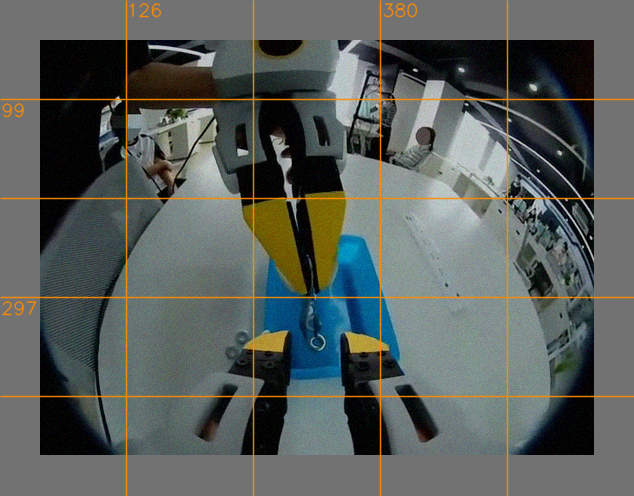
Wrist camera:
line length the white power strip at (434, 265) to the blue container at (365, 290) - 200 mm
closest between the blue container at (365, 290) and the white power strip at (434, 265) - the blue container
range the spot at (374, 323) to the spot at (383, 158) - 2370 mm
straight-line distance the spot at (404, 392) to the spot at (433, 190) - 849 mm
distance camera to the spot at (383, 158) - 2027 mm
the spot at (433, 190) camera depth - 666 mm
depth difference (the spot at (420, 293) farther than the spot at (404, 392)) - 213 mm
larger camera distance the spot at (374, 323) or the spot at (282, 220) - the spot at (374, 323)
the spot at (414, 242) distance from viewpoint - 354 mm
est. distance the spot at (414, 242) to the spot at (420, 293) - 136 mm
